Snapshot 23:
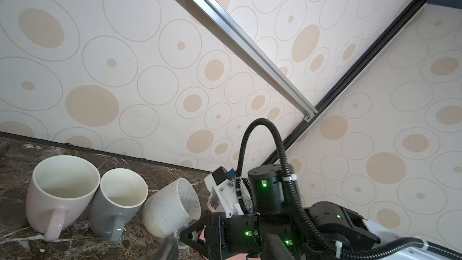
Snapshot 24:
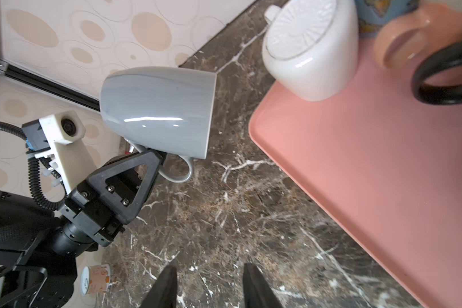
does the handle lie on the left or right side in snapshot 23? Left.
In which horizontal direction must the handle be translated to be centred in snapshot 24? Left.
